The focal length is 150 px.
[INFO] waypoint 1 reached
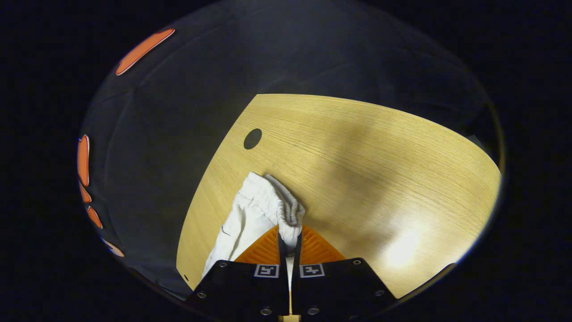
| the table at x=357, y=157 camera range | 18.2 cm |
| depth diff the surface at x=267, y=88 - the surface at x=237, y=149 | 7.0 cm |
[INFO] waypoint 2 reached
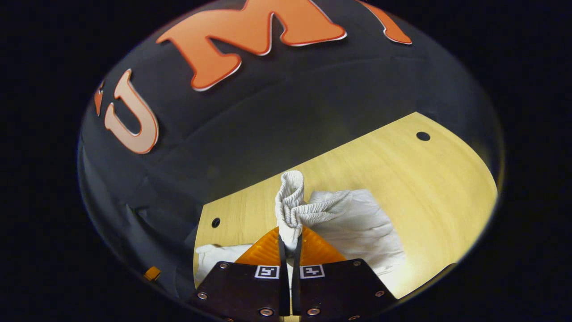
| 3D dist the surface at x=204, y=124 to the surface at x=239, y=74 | 20.0 cm |
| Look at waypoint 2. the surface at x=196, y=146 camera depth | 41.3 cm |
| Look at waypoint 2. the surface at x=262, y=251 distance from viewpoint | 9.2 cm |
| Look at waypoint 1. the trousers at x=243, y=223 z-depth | 22.2 cm |
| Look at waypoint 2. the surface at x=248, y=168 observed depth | 52.2 cm |
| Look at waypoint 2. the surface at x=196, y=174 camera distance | 49.4 cm |
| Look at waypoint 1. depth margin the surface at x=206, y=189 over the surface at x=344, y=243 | 24.3 cm |
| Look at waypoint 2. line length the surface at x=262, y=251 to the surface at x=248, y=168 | 45.2 cm |
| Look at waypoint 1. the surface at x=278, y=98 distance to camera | 36.7 cm |
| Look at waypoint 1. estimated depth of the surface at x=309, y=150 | 23.5 cm |
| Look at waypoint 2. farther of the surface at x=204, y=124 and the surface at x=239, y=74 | The surface at x=204, y=124 |
